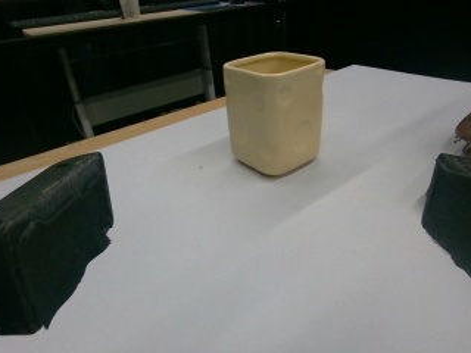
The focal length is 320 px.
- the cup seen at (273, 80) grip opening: 10 cm
